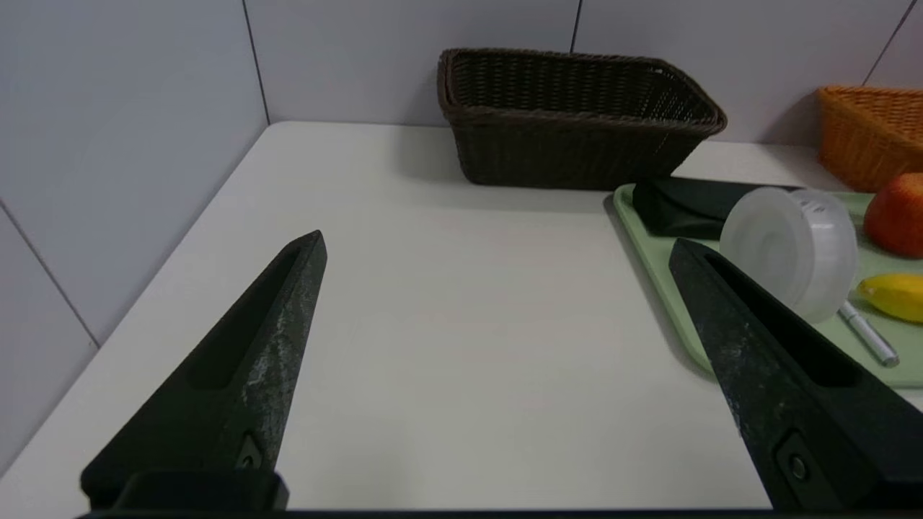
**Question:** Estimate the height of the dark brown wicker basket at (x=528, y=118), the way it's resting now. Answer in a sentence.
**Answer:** I'd say 10.1 cm.

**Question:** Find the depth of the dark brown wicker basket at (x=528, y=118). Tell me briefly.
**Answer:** Depth: 43.7 cm.

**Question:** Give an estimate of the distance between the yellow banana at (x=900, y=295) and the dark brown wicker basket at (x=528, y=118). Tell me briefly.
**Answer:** 34.1 cm

